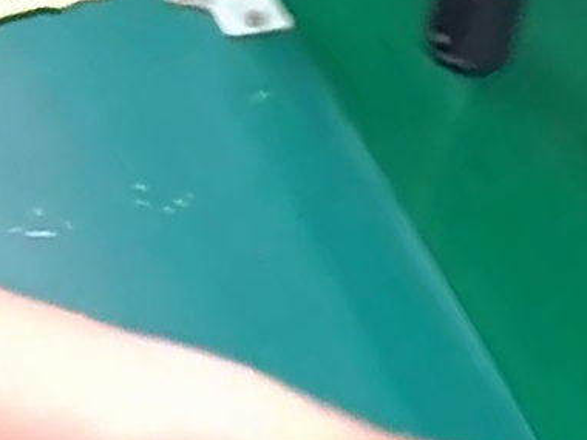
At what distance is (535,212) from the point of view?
75.4 centimetres

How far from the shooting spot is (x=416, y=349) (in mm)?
586

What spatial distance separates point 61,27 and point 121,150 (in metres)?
0.105

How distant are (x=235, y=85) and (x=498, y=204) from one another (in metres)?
0.203

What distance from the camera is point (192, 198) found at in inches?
23.48

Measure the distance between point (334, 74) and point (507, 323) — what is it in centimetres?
21.0

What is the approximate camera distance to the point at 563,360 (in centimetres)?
77.2

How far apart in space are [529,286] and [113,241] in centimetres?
30.4

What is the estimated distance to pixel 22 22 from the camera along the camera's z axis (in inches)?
26.10

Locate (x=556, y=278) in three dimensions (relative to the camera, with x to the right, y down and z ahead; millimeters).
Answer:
(170, 37, 765)

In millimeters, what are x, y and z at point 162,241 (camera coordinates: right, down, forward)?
(-66, 10, 589)

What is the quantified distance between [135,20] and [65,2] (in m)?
0.043

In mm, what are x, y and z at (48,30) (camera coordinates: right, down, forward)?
(-139, -109, 661)

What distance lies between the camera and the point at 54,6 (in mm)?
678

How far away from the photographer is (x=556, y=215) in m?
0.755

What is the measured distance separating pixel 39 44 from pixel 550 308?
1.198ft

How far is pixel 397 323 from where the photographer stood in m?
0.587

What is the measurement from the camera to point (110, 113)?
0.622 metres
